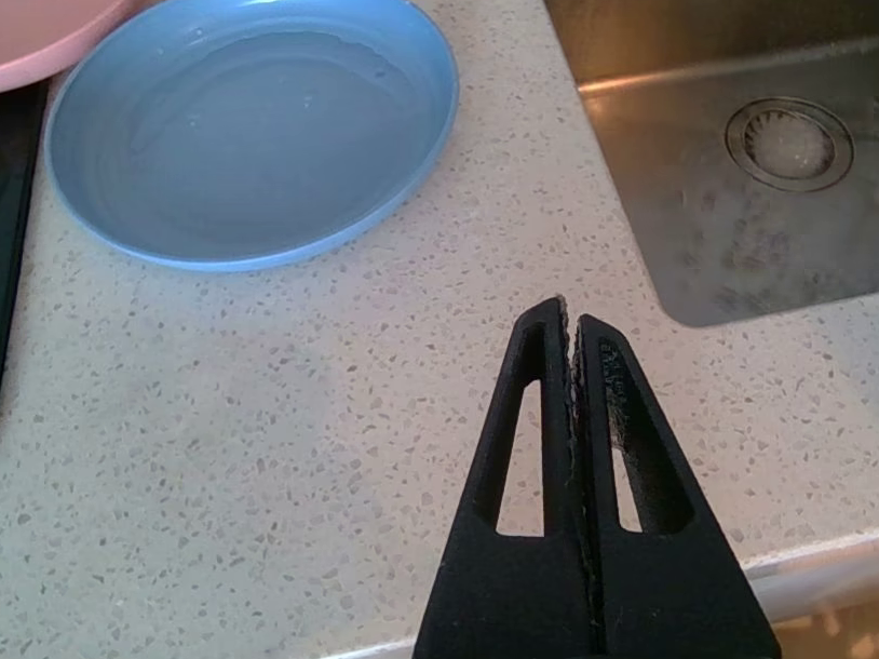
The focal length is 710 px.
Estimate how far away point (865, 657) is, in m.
1.048
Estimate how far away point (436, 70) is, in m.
0.370
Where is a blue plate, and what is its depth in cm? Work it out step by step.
Location: (249, 120)
Endpoints: (49, 177), (457, 68)
Size in the image = √((457 - 49)² + (177 - 68)²) = 422 px
Physical size ≈ 20.4 cm
Distance from the camera = focal length · physical size / size in the image = 710 · 20.4 / 422 = 34.3 cm
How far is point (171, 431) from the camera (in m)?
0.303
